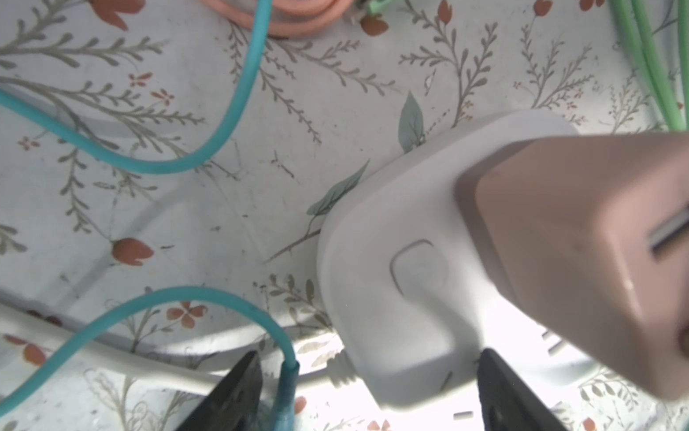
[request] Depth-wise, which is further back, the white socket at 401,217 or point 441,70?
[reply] Point 441,70
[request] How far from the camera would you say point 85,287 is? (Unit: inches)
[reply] 4.2 inches
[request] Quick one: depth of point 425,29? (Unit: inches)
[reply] 4.1 inches
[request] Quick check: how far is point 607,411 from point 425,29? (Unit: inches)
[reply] 7.8 inches
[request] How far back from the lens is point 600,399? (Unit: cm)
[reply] 14.8 centimeters
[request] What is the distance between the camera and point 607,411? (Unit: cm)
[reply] 15.0 centimeters
